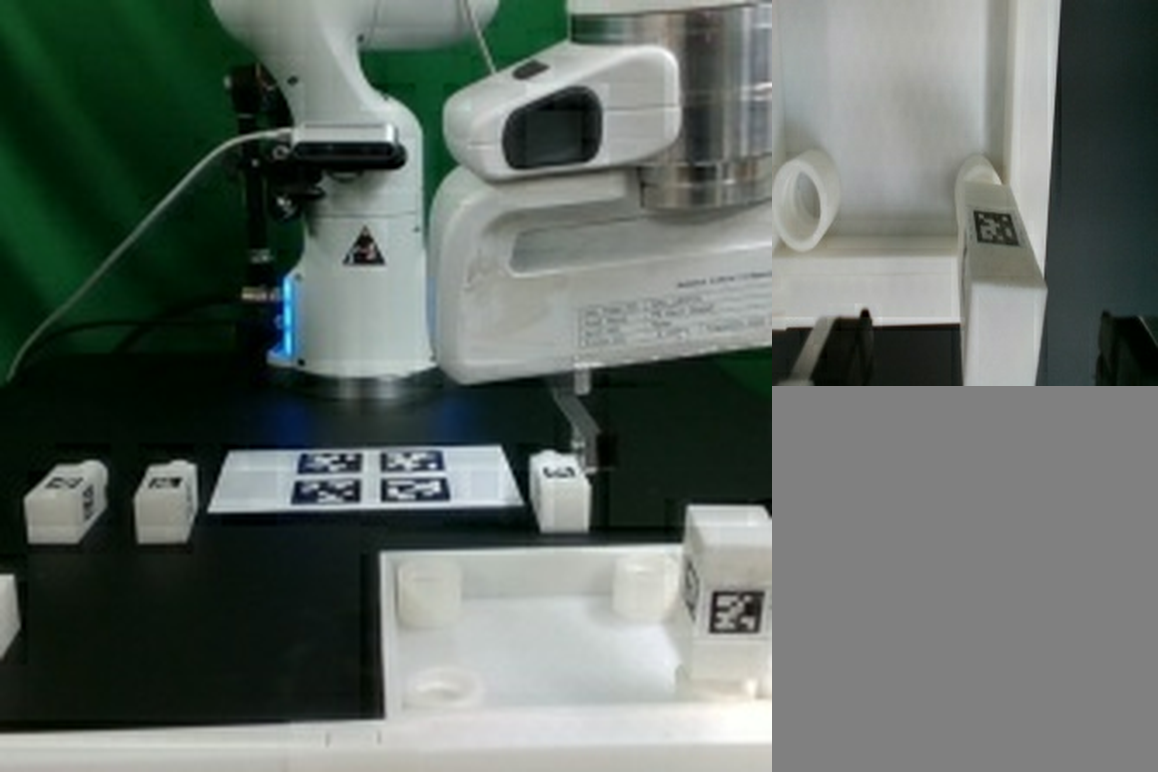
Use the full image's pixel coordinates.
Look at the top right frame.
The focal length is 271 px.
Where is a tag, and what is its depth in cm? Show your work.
Position in the image: (993, 228)
Edges: (976, 228), (1013, 228)
Size in pixels = 1013 - 976 = 37 px
Actual size ≈ 1.9 cm
Depth = focal length · actual size / size in pixels = 271 · 1.9 / 37 = 13.9 cm
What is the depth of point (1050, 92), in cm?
17.3
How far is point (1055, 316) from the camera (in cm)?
22.5
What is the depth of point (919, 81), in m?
0.189
